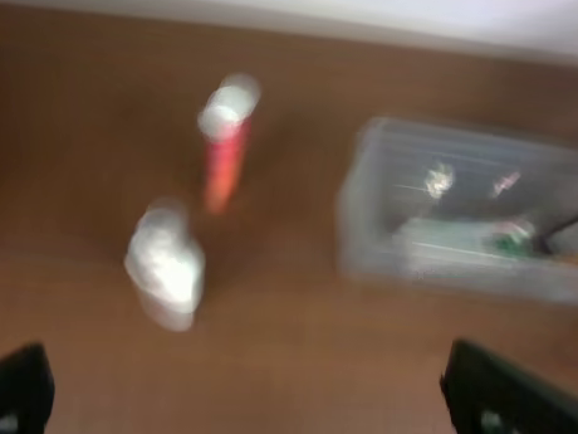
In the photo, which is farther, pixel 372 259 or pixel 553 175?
pixel 553 175

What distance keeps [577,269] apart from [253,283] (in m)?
0.292

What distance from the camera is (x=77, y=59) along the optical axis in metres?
0.492

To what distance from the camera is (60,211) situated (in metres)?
0.401

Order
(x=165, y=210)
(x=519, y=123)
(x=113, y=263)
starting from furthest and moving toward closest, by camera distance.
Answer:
(x=519, y=123) > (x=165, y=210) > (x=113, y=263)

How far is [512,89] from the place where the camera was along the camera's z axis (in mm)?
610

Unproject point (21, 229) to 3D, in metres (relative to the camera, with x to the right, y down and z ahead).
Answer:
(-0.268, 0.013, 0.385)

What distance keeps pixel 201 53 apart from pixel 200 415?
43.4cm

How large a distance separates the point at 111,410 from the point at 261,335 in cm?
14.7

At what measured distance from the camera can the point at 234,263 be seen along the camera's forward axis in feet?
1.355

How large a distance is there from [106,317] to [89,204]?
12.2 centimetres

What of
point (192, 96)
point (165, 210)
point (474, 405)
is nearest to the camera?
point (474, 405)

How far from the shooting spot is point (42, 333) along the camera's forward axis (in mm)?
348

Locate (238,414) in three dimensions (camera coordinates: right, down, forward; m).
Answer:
(-0.045, 0.173, 0.354)

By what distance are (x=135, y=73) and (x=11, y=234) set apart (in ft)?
0.804

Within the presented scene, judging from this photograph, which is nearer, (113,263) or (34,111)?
(113,263)

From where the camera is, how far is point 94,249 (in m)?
0.391

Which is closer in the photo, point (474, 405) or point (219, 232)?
point (474, 405)

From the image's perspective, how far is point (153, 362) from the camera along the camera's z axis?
1.172 ft

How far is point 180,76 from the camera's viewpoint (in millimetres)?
510

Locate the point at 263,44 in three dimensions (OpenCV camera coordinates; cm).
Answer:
(-3.7, -23.7, 56.1)

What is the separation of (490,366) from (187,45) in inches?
21.69

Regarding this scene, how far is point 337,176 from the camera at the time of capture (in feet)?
1.589
